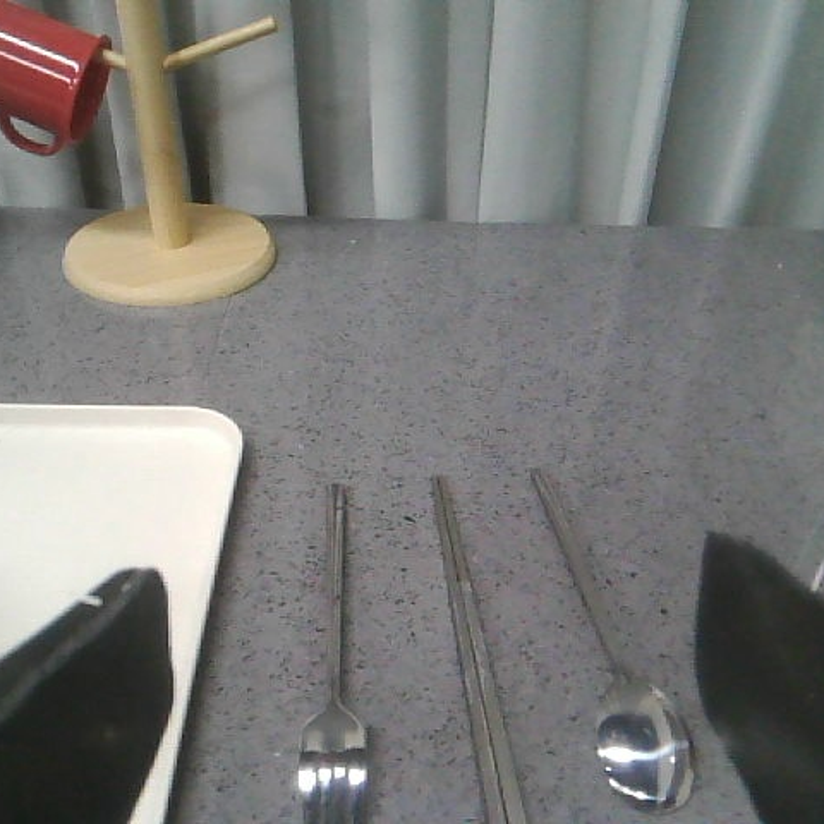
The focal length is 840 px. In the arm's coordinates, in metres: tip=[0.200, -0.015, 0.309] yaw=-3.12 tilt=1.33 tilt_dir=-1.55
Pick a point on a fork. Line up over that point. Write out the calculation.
Fork: pixel (335, 689)
Where the gripper would land: below the picture
Error right in the picture ≈ -0.039 m
Error up in the picture ≈ 0.132 m
Picture right, in the arm's axes = (cos(yaw), sin(yaw)) = (cos(-3.12), sin(-3.12)) = (-1.000, -0.022)
Picture up, in the arm's axes = (-sin(yaw), cos(yaw)) = (0.022, -1.000)
Move = error right × picture right + error up × picture up = -0.039 × (-1.000, -0.022) + 0.132 × (0.022, -1.000) = (0.042, -0.131) m
New position = tip + move = (0.200, -0.015) + (0.042, -0.131) = (0.242, -0.146) m
Length of the move = √(0.042² + (-0.131)²) = 0.138 m
Lined up to begin with (within 0.02 m)? 0.138 ≥ 0.02, so no
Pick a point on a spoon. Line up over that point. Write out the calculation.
Spoon: pixel (618, 689)
Where the gripper would land: below the picture
Error right in the picture ≈ 0.074 m
Error up in the picture ≈ 0.137 m
Picture right, in the arm's axes = (cos(yaw), sin(yaw)) = (cos(-3.12), sin(-3.12)) = (-1.000, -0.022)
Picture up, in the arm's axes = (-sin(yaw), cos(yaw)) = (0.022, -1.000)
Move = error right × picture right + error up × picture up = 0.074 × (-1.000, -0.022) + 0.137 × (0.022, -1.000) = (-0.071, -0.139) m
New position = tip + move = (0.200, -0.015) + (-0.071, -0.139) = (0.129, -0.154) m
Length of the move = √((-0.071)² + (-0.139)²) = 0.156 m
Lined up to begin with (within 0.02 m)? 0.156 ≥ 0.02, so no
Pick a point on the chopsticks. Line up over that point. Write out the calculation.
Chopsticks: pixel (472, 660)
Where the gripper would land: below the picture
Error right in the picture ≈ 0.015 m
Error up in the picture ≈ 0.148 m
Picture right, in the arm's axes = (cos(yaw), sin(yaw)) = (cos(-3.12), sin(-3.12)) = (-1.000, -0.022)
Picture up, in the arm's axes = (-sin(yaw), cos(yaw)) = (0.022, -1.000)
Move = error right × picture right + error up × picture up = 0.015 × (-1.000, -0.022) + 0.148 × (0.022, -1.000) = (-0.012, -0.148) m
New position = tip + move = (0.200, -0.015) + (-0.012, -0.148) = (0.188, -0.163) m
Length of the move = √((-0.012)² + (-0.148)²) = 0.148 m
Lined up to begin with (within 0.02 m)? 0.148 ≥ 0.02, so no
